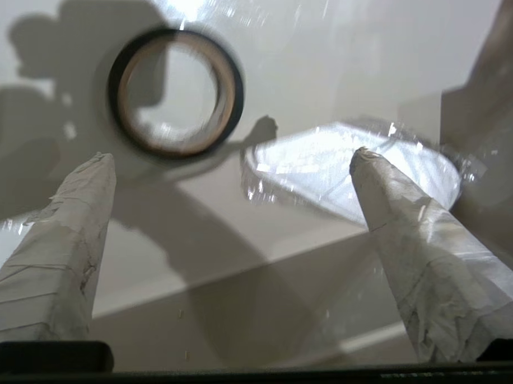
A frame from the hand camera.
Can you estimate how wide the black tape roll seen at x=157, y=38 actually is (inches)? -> 5.1
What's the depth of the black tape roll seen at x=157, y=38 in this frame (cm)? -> 33.1
